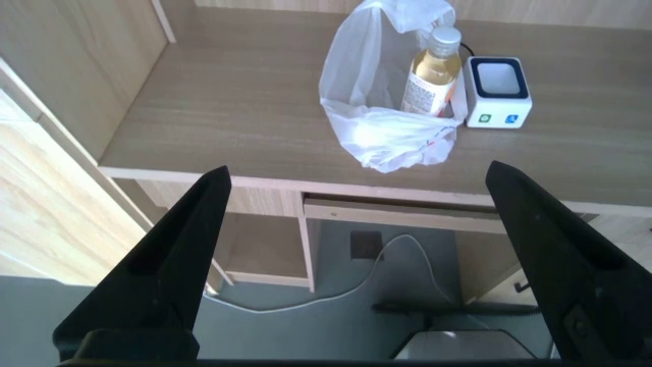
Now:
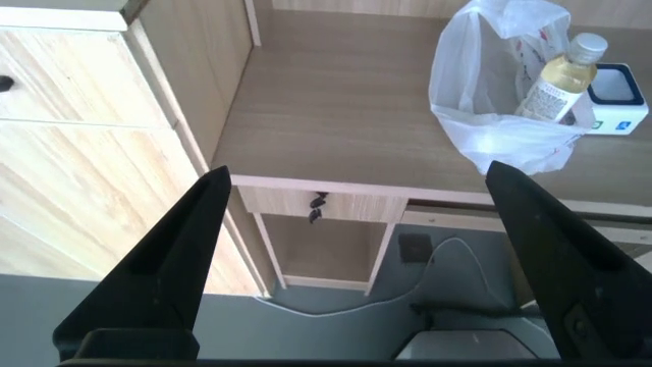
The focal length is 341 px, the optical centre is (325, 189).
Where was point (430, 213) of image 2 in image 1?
[329, 206]
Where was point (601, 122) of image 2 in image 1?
[489, 116]
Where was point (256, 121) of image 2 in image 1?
[154, 116]
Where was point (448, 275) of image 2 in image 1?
[396, 272]
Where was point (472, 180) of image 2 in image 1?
[357, 173]
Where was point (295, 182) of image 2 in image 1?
[181, 175]
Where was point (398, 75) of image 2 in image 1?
[306, 71]
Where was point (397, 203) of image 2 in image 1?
[292, 196]
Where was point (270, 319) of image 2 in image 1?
[216, 315]
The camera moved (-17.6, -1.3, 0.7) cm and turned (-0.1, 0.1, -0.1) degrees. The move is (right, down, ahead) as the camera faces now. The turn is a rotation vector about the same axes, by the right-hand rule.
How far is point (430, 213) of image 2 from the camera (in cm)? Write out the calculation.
In image 1: (329, 206)
Lens distortion: small
Corrected for the turn = (329, 206) rotated by (0.1, -0.1, 0.1) degrees = (328, 205)
Disparity in x = 328 - 430 = -102 px
Pixels from centre = 328 - 325 = 3 px
Depth = (focal length * move right - pixels from centre * move ahead) / disparity = (341 * (-17.6) - 3 * 0.7) / (-102) = (-6001.6 - 2.1) / (-102) = -6003.7 / (-102) = 58.9 cm
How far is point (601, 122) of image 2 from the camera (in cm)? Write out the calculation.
In image 1: (489, 116)
Lens distortion: small
Corrected for the turn = (489, 116) rotated by (0.1, -0.1, 0.1) degrees = (488, 116)
Disparity in x = 488 - 601 = -113 px
Pixels from centre = 488 - 325 = 163 px
Depth = (focal length * move right - pixels from centre * move ahead) / disparity = (341 * (-17.6) - 163 * 0.7) / (-113) = (-6001.6 - 114.1) / (-113) = -6115.7 / (-113) = 54.1 cm
